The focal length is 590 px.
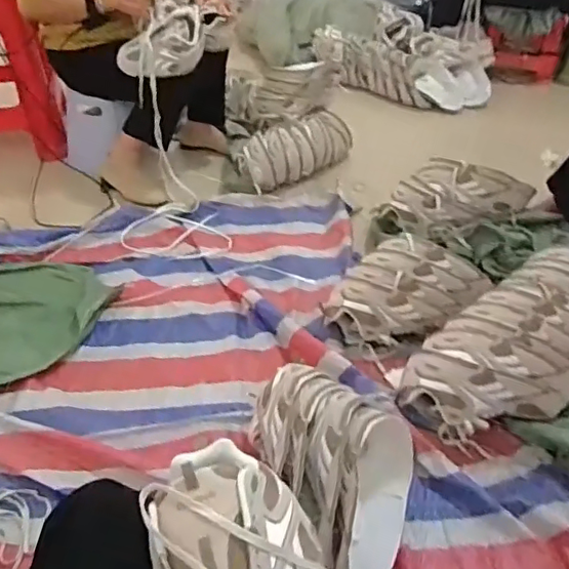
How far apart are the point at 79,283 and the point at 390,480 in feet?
2.47

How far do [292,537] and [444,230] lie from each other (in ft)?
3.19

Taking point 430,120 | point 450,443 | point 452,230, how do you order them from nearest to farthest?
1. point 450,443
2. point 452,230
3. point 430,120

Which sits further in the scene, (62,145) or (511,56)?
(511,56)

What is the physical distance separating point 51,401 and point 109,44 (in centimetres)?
93.0

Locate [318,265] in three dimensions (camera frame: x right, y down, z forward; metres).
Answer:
(0.076, -0.047, 1.408)

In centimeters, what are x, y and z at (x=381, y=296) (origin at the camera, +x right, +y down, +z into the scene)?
(17.8, 2.2, 113.0)

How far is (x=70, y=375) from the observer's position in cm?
110.0

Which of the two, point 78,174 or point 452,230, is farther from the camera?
point 78,174

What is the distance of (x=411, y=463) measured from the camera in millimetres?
968

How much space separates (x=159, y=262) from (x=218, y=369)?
356 millimetres

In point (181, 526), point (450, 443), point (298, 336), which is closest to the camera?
point (181, 526)

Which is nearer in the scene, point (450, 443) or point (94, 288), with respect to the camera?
point (450, 443)

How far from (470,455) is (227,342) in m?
0.48

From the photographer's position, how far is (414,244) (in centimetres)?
122.0

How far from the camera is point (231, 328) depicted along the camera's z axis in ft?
4.04

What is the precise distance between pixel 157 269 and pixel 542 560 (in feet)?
2.97

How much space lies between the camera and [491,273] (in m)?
1.30

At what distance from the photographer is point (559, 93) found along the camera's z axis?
2.18m

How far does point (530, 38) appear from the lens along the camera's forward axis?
2145mm

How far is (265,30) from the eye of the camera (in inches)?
90.70

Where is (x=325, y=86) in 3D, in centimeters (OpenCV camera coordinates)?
(11.4, -57.3, 171.7)

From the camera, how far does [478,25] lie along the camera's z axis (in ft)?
7.15
